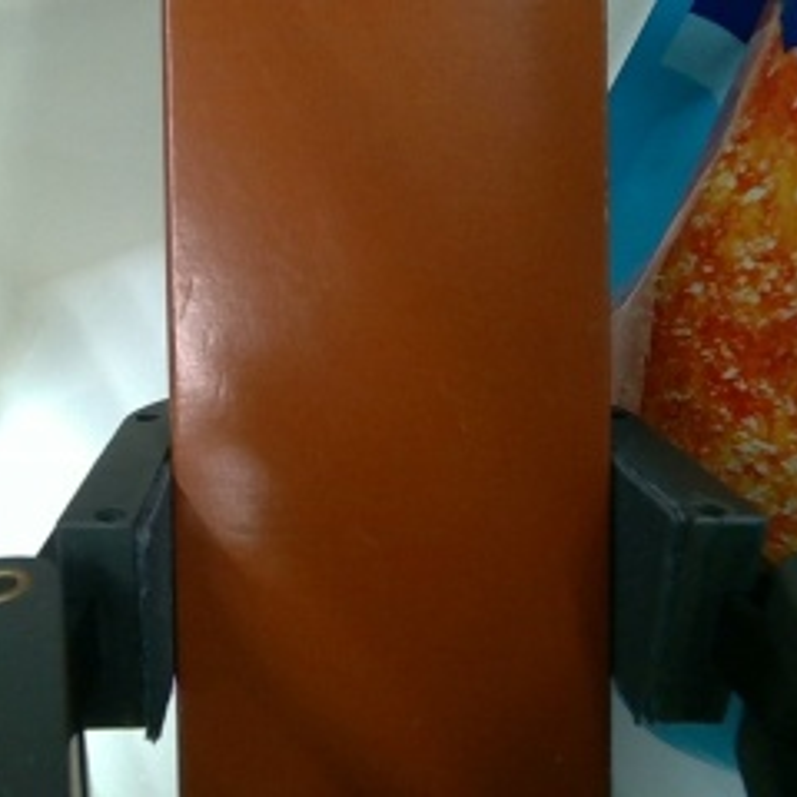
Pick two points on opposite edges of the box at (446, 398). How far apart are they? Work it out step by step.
Actual size ≈ 4.9 cm
Edge pixels: (174, 398), (606, 398)
Size in the image = 606 − 174 = 432 px
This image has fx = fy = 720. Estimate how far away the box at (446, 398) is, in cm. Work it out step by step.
Distance = focal length × actual size / size in the image = 720 × 4.9 / 432 = 8.2 cm
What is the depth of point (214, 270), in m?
0.081
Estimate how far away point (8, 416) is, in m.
0.171
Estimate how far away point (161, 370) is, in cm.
17.8
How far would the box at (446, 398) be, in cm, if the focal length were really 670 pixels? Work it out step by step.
Distance = focal length × actual size / size in the image = 670 × 4.9 / 432 = 7.6 cm
